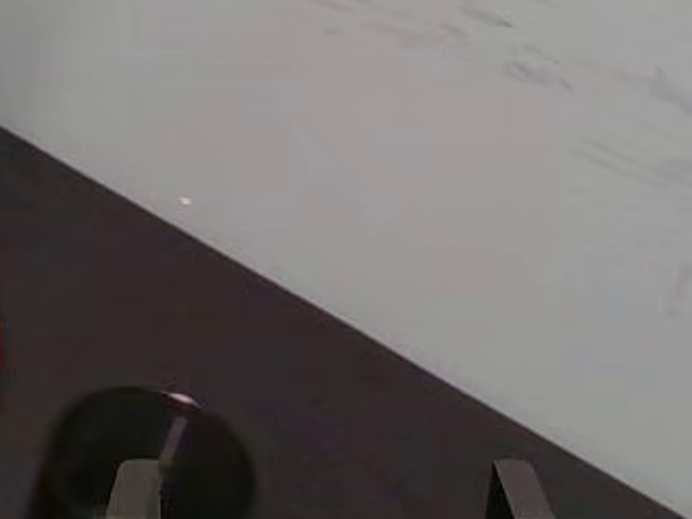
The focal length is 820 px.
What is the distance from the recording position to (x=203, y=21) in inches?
17.43

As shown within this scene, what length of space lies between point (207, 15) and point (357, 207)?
0.133 meters

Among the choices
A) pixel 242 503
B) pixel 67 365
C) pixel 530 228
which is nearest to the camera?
pixel 242 503

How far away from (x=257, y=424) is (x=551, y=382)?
0.556 ft

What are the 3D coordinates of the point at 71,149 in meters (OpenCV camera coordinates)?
(-0.170, -0.069, 0.499)

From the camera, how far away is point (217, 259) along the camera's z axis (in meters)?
0.468

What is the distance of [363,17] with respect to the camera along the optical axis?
0.415m

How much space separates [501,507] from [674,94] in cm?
27.4

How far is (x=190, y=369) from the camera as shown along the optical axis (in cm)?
38.0

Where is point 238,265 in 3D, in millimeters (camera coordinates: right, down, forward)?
(-62, 4, 473)

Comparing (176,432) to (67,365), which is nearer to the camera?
(176,432)

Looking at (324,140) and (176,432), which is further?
(324,140)

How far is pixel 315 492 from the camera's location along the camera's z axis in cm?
34.6

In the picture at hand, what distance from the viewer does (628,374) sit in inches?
17.04

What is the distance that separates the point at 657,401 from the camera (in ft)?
1.420

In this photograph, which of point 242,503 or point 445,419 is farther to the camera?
point 445,419

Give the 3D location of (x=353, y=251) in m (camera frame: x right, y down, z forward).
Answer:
(0.003, -0.005, 0.459)

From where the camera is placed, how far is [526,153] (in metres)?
0.413

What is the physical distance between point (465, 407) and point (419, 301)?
0.062 metres

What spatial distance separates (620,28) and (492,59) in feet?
0.193

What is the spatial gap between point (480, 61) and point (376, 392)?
0.569 ft

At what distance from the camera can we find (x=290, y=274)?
1.565 ft

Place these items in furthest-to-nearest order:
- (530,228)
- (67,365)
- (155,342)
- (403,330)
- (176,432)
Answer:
(403,330)
(530,228)
(155,342)
(67,365)
(176,432)
